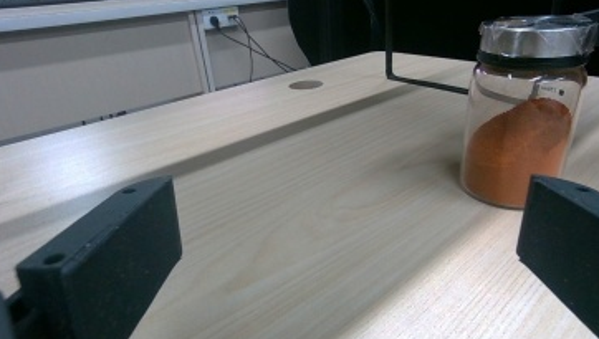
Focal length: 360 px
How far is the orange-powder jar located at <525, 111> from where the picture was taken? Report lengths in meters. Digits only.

0.18

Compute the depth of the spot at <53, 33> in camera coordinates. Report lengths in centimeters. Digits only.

135

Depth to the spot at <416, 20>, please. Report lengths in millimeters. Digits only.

1270

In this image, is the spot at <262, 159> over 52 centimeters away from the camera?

no

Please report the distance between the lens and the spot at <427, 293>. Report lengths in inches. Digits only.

6

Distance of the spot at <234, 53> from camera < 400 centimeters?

yes

